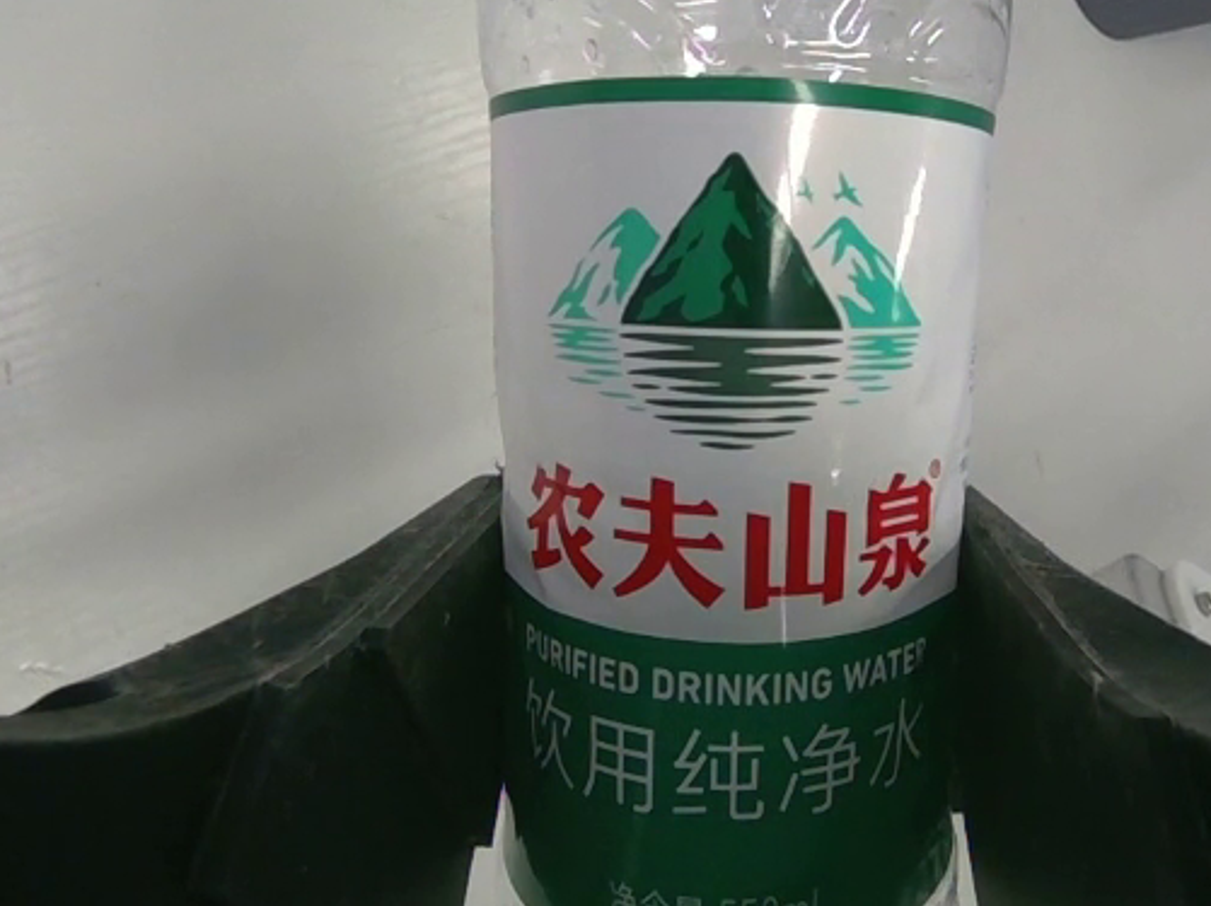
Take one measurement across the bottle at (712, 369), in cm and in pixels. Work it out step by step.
Real size: about 5.1 cm
Edge pixels: (496, 369), (970, 369)
Apparent size = 970 - 496 = 474 px
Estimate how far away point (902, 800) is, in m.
0.11
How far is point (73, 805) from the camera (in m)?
0.05
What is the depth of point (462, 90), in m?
0.30
